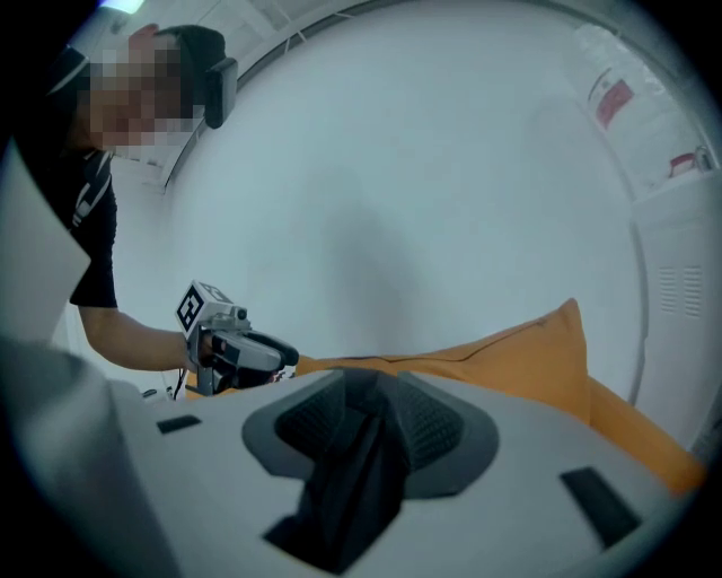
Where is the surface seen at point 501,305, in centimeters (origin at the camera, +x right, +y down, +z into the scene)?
(28.6, 3.6, 29.5)

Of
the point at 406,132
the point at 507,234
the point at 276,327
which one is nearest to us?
the point at 507,234

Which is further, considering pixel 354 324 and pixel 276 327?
pixel 276 327

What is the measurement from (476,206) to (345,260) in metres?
0.324

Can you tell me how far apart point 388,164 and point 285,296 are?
45.7 cm

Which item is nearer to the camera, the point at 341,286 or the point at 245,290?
the point at 341,286

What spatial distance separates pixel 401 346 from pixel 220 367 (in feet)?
1.127

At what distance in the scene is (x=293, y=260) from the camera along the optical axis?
0.468 m

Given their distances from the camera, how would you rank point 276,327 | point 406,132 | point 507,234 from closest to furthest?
point 507,234 < point 406,132 < point 276,327

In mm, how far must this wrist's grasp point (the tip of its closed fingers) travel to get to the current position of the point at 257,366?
150

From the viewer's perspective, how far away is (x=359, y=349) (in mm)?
413

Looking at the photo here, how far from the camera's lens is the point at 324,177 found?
0.427 metres

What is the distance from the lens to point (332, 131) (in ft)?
1.355

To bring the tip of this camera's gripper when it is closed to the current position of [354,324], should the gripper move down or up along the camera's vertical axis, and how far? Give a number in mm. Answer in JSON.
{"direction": "down", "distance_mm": 38}

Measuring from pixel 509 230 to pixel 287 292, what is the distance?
58.2 centimetres

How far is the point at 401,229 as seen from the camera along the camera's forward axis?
367 mm

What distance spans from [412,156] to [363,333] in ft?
1.478

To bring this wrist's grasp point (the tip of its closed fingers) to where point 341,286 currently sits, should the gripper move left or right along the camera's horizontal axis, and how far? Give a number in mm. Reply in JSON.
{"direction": "left", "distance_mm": 47}

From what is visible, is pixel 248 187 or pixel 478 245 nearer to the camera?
pixel 478 245

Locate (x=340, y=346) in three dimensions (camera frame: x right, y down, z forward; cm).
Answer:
(-6.0, 15.2, 43.0)

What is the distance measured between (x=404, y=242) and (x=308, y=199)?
30.3 centimetres

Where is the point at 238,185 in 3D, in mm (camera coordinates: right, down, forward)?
(-530, -435, 566)

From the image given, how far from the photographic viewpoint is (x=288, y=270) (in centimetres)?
47.6

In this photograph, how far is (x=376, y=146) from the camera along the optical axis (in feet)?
1.222

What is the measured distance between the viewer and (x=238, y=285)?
559 millimetres

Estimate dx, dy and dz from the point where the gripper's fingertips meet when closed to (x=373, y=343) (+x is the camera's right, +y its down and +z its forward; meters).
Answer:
(0.033, 0.082, 0.293)

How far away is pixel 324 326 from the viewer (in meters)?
0.443
